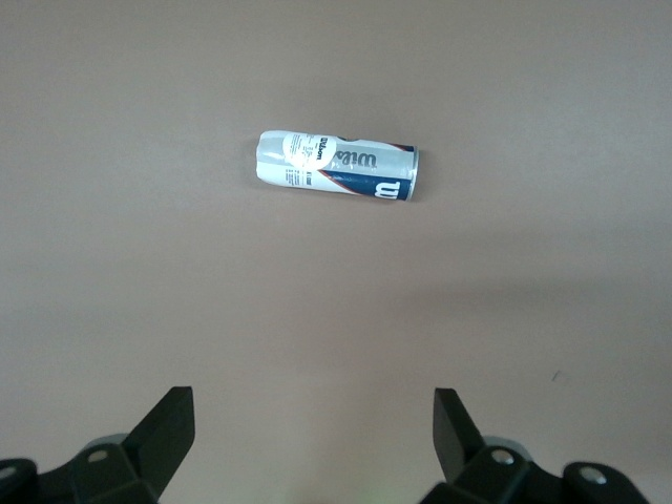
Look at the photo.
Find how much deeper point (41, 167) is than point (537, 469) in this image. Use cm. Number only.
51.3

Find the distance between point (491, 287) and the camera. Use cm. Number only.
61.8

Based on this photo, what's the distance between point (41, 167) and point (258, 264)? Use cm. Number only.
36.1

Quick one: depth of point (487, 122)? Use cm. Number only.
58.2

How far is it from point (487, 122) over to point (288, 63)? Use cm. Number only.
29.8

Give the depth of point (597, 411) relative to the camera. Use cm. Number only.
64.2

